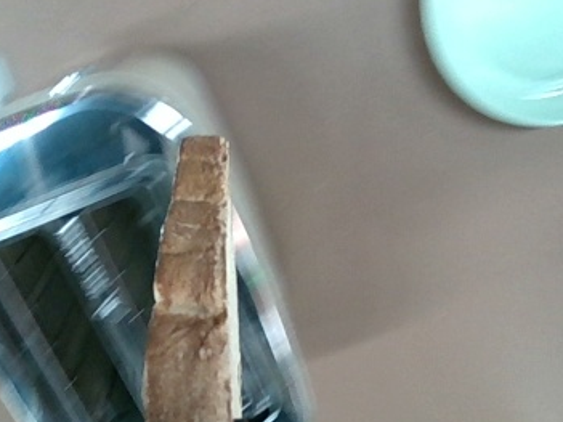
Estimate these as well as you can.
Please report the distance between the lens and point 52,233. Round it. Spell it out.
thirty centimetres
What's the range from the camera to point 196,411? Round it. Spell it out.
twelve centimetres
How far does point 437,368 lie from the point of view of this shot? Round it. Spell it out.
fifty-seven centimetres
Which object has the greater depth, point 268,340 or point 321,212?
point 321,212
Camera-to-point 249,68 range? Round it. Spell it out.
forty-six centimetres
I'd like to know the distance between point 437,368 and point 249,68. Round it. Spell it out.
thirty-one centimetres
